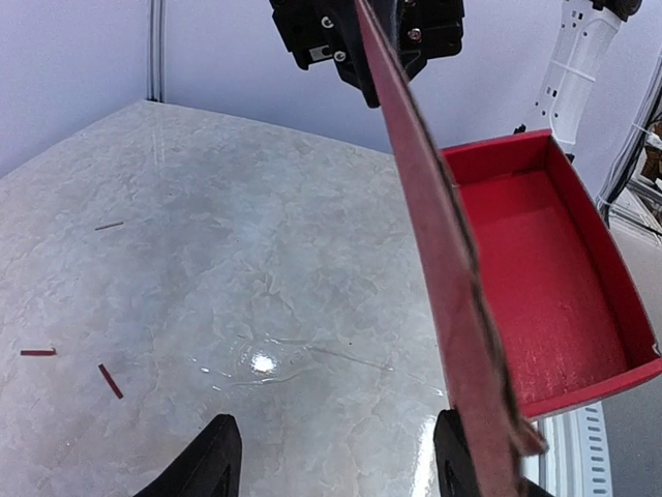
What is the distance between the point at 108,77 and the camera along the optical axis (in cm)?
58.5

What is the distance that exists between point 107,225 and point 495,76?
2.138 ft

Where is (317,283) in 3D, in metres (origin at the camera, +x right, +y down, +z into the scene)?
(-0.015, 0.034, 0.362)

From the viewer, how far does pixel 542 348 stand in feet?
0.410

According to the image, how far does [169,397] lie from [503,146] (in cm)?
27.4

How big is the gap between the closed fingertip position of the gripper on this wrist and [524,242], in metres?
0.118

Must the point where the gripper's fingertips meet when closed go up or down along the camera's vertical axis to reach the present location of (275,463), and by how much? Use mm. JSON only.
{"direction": "down", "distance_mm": 96}

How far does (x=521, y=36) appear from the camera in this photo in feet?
1.654

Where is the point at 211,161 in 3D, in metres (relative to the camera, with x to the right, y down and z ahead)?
(-0.180, -0.131, 0.514)

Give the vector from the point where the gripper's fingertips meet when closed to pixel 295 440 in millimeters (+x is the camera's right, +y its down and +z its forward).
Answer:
(-28, 86, 142)

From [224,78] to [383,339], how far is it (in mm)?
645

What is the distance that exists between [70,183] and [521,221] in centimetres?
53.5

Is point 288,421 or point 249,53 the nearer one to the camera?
point 288,421

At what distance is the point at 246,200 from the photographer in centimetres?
44.9

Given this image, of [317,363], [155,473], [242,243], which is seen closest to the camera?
[155,473]

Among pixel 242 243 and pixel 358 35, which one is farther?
pixel 242 243

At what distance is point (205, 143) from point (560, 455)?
62.3 centimetres

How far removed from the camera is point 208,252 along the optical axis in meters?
0.367

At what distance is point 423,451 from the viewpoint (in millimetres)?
241

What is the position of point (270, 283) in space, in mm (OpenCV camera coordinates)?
(-60, 33, 350)

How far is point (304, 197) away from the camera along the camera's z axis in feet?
1.565

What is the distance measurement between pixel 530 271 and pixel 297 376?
0.198m

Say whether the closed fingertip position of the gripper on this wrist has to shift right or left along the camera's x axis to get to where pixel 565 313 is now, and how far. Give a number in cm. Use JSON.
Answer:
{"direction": "right", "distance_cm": 9.6}

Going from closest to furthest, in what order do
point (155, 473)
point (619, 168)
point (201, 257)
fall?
point (155, 473) → point (201, 257) → point (619, 168)

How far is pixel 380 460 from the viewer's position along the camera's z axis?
23.2cm

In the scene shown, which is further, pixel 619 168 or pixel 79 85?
pixel 619 168

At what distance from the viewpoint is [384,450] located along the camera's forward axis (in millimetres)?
238
